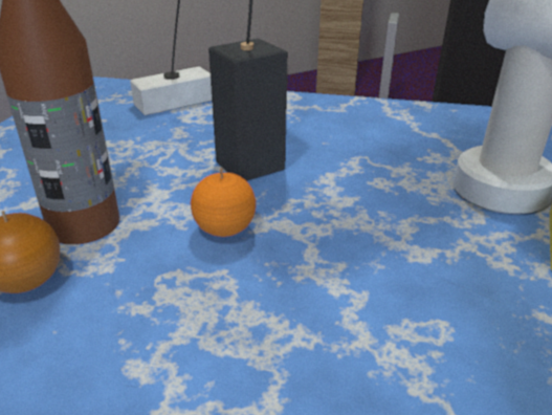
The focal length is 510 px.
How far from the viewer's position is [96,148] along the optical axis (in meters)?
0.468

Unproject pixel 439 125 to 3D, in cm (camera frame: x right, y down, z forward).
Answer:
(22.7, -11.5, 74.0)

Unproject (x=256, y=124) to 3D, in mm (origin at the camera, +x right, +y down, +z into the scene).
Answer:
(-23, -93, 573)

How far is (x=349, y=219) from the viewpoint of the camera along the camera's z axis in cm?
54.1

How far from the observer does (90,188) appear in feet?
1.561

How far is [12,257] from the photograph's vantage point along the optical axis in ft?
1.316

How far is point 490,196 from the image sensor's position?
0.546 m

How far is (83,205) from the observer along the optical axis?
47.9 centimetres

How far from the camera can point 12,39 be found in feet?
1.298

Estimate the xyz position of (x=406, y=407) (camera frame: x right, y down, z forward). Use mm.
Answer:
(87, 134, 353)

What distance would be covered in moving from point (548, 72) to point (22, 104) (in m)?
0.466

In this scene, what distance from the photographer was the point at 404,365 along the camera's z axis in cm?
38.3

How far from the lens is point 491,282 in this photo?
0.462m
